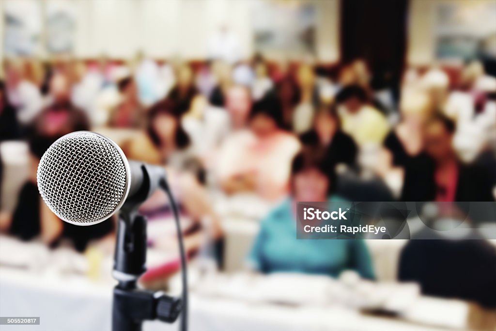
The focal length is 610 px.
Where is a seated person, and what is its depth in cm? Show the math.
Position in the image: (177, 168)
Edges: (150, 108), (219, 243)
Span in pixels = √((219 − 150)² + (243 − 108)²) = 152 px
Physical span ≈ 74.0 cm
Distance from the camera = focal length × physical span / span in pixels = 610 × 74.0 / 152 = 297.0 cm
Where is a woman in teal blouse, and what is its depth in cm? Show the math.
Position in the image: (306, 251)
Edges: (296, 156), (313, 273)
Span in pixels = √((313 − 296)² + (273 − 156)²) = 118 px
Physical span ≈ 55.7 cm
Distance from the camera = focal length × physical span / span in pixels = 610 × 55.7 / 118 = 287.9 cm
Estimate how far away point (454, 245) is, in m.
2.75
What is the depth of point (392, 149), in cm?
279.9
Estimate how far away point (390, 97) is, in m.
2.77
